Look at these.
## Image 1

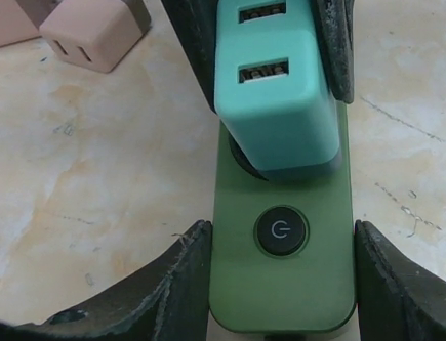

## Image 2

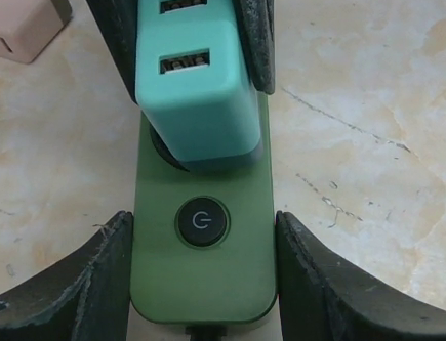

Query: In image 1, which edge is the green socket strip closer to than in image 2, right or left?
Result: right
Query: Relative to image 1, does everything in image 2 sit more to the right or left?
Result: left
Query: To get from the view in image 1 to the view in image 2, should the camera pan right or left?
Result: right
